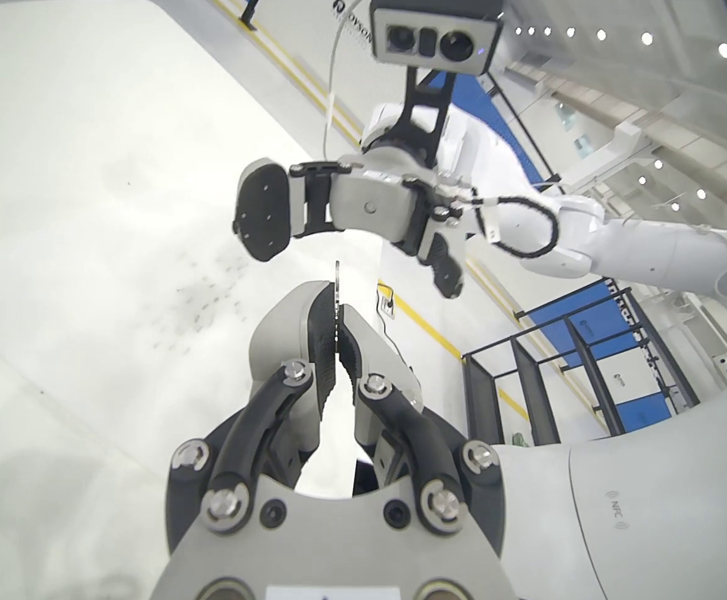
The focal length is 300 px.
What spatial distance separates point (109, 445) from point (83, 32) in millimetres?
465

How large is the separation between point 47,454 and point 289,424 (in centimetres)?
19.3

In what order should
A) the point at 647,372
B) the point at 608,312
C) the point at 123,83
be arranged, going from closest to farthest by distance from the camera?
the point at 123,83
the point at 608,312
the point at 647,372

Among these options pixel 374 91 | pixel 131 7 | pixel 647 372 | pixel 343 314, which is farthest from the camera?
pixel 647 372

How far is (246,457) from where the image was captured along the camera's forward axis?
66 millimetres

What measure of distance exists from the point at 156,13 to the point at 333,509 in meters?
0.70

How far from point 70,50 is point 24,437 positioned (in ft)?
1.31

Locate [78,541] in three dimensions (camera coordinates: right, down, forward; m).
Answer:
(-0.170, 0.145, 0.144)

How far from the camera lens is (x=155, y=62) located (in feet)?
1.23

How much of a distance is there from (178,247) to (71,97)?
0.19 m

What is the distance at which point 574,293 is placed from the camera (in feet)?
13.60

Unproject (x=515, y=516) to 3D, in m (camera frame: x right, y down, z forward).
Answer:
(0.197, 0.279, 0.370)

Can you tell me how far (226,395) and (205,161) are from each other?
0.30 metres

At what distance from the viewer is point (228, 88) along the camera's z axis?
481mm

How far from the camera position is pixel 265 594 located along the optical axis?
0.05m

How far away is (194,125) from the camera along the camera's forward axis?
1.242 ft

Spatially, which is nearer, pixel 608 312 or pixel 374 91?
pixel 374 91

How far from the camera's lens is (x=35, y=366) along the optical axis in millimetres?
164

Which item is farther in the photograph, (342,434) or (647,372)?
(647,372)

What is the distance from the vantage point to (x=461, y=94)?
8.685 feet

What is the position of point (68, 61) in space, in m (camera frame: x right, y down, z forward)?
(-0.315, -0.259, 0.271)

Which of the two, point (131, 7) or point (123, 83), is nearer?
point (123, 83)

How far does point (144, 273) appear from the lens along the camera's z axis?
0.805 feet
